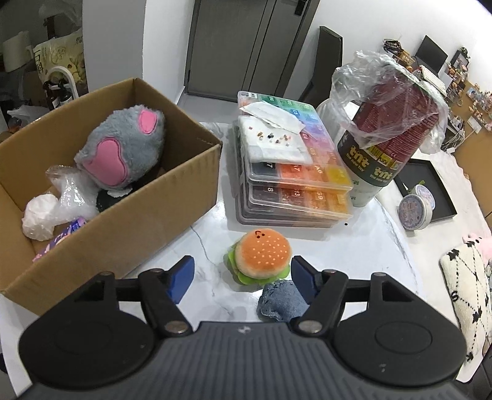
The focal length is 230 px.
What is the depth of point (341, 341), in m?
0.05
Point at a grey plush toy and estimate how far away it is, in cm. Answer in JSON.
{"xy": [123, 147], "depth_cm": 17.4}
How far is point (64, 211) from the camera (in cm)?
16.7
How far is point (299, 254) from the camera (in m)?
0.25
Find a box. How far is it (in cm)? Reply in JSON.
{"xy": [115, 242], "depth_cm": 13.6}
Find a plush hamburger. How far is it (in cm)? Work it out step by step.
Pixel: (260, 257)
Edge pixels: (231, 266), (290, 247)
Size in pixels = √((290 − 231)² + (266 − 247)²) = 62 px
True size ≈ 5.9 cm
Distance from the camera = focal length × true size ÷ size in pixels = 230 × 5.9 ÷ 62 = 21.9 cm
